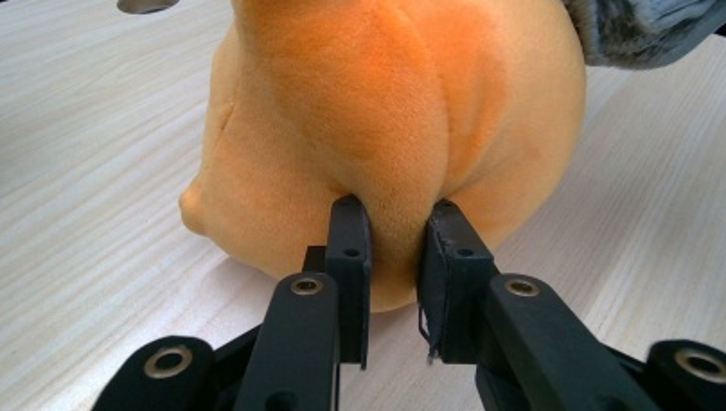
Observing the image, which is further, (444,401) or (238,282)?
(238,282)

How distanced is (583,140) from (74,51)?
332 mm

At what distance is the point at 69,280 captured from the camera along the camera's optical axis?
0.514 ft

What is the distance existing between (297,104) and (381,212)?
3.0 cm

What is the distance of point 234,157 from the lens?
10.0cm

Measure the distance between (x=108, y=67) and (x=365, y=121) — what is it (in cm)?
25.2

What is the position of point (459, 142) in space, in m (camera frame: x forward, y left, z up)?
(0.086, -0.021, 0.014)

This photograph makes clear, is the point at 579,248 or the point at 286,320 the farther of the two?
the point at 579,248

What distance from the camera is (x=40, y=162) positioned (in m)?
0.198

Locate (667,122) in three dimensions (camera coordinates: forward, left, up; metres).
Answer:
(0.225, -0.175, 0.047)

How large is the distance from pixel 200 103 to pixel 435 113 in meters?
0.190

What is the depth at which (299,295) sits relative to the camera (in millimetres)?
66

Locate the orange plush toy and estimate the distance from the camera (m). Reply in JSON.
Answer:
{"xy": [399, 108], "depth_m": 0.081}

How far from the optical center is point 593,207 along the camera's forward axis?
18.5cm

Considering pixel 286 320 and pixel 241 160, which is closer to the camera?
pixel 286 320

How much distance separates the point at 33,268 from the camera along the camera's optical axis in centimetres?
16.0

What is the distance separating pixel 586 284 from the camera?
0.160 meters

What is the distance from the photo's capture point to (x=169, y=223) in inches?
6.91
